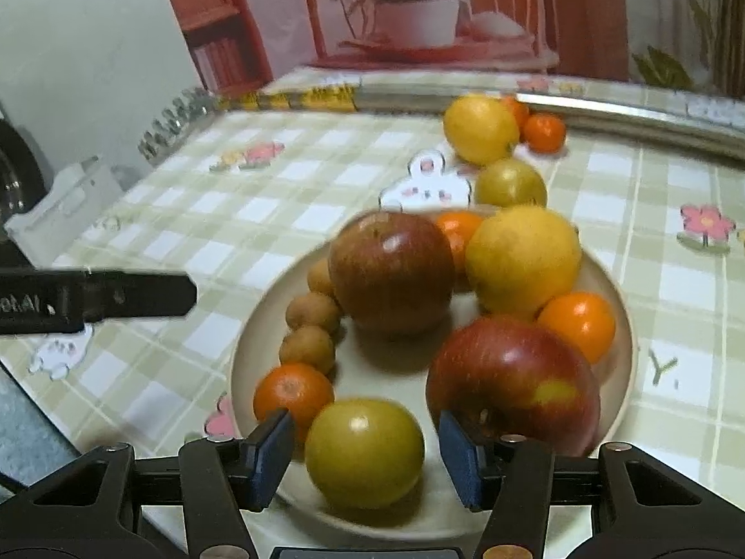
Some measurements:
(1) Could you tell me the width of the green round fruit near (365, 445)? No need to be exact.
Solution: From the image, the width of the green round fruit near (365, 445) is estimated at 4cm.
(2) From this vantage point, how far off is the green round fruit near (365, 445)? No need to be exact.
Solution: The green round fruit near (365, 445) appears at a camera distance of 15cm.
